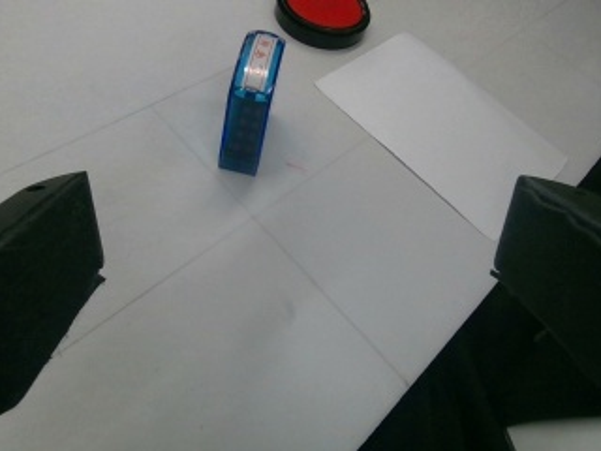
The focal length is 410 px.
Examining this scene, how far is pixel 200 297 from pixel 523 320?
8.03 inches

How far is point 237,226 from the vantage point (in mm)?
201

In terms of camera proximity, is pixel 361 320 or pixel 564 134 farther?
pixel 564 134

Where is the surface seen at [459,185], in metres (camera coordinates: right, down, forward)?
(0.094, -0.024, 0.250)

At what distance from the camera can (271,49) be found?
188mm

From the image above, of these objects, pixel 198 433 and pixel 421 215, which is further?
pixel 421 215

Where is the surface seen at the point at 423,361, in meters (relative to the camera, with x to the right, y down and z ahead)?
(0.056, 0.062, 0.191)

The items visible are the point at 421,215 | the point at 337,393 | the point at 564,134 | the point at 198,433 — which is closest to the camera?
the point at 198,433

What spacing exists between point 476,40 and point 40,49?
1.024 ft

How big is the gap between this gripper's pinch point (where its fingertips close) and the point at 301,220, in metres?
0.104

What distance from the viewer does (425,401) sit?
0.239 m

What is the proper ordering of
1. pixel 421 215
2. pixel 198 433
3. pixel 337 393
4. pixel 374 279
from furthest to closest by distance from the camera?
pixel 421 215 → pixel 374 279 → pixel 337 393 → pixel 198 433

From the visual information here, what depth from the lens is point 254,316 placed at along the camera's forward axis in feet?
0.592

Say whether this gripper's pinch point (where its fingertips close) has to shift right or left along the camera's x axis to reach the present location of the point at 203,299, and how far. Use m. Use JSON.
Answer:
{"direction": "left", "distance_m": 0.040}

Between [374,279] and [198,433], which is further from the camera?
[374,279]

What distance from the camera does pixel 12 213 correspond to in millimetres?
66

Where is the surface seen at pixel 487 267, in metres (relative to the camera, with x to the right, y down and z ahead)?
(0.099, 0.023, 0.225)

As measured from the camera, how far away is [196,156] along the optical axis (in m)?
0.216

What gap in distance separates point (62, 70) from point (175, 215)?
0.116 m

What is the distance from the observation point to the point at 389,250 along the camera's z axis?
0.215m

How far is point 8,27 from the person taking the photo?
9.05 inches

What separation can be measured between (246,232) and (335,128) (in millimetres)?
92

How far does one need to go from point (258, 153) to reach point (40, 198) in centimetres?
14.1

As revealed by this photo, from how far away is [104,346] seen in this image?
0.159m

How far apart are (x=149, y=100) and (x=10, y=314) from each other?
192mm

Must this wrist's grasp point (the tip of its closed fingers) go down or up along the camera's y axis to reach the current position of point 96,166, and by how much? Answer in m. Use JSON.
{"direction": "up", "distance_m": 0.025}

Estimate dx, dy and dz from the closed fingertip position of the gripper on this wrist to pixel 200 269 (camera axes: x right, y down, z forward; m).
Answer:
(-0.043, 0.025, 0.077)
